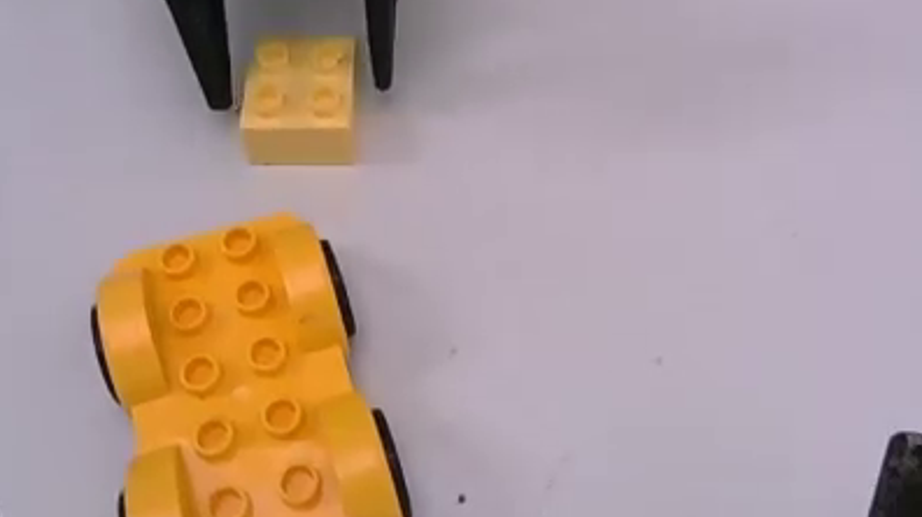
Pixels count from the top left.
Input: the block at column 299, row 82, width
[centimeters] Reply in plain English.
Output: To fit around the block at column 299, row 82, the fingers should spread 3.2 centimeters.
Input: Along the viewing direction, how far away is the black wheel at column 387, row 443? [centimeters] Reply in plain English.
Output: The black wheel at column 387, row 443 has a depth from the camera of 20.9 centimeters.
